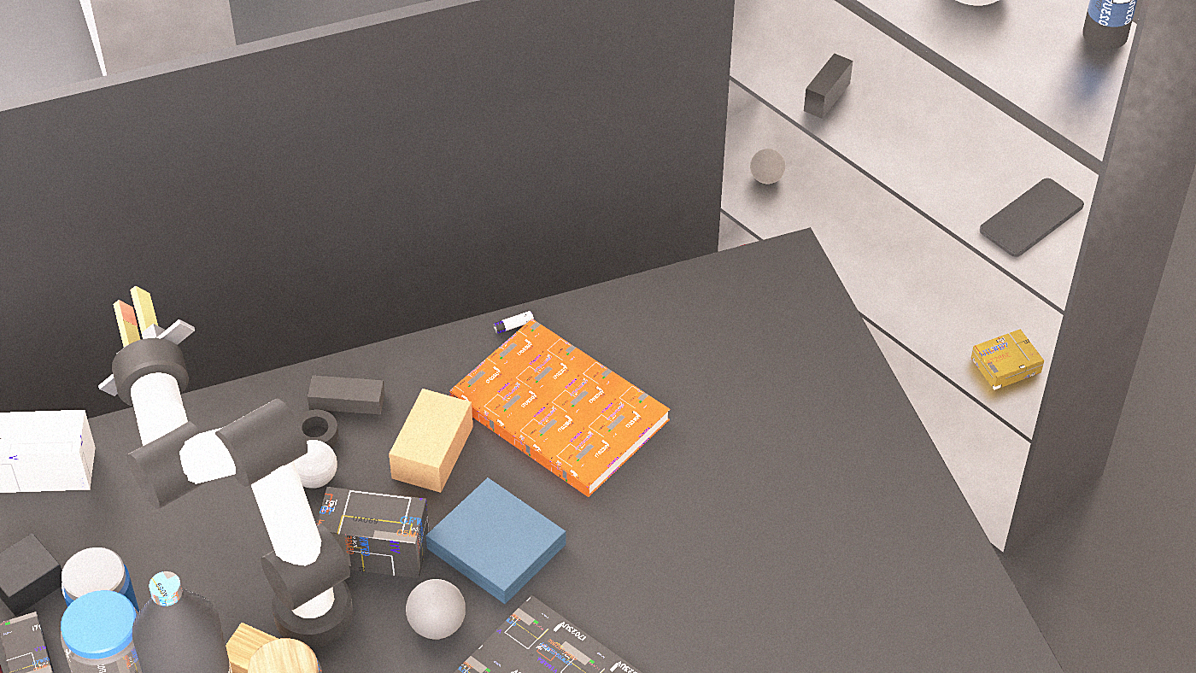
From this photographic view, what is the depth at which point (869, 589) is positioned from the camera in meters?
2.531

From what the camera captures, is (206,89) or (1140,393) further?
(1140,393)

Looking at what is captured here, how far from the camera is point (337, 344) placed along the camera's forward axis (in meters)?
3.228

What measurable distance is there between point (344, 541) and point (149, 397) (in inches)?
11.14

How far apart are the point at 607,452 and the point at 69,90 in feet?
2.623

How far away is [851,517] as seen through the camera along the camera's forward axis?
8.518 ft

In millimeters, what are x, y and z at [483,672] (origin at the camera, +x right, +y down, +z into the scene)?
(-126, 372, 2443)

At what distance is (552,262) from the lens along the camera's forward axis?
3.258m

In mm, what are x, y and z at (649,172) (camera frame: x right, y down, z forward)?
(75, -237, 3184)

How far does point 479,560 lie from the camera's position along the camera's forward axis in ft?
8.267

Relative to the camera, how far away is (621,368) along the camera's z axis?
274.0 centimetres

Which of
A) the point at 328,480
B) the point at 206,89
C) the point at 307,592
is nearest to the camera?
the point at 307,592

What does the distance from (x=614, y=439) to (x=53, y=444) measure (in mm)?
657

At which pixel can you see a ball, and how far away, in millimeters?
(436, 609), 2439 millimeters

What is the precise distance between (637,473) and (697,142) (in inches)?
27.63

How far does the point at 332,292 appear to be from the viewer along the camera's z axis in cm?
314.1

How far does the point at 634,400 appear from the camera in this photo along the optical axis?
8.793ft

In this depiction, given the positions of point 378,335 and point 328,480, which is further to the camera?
point 378,335
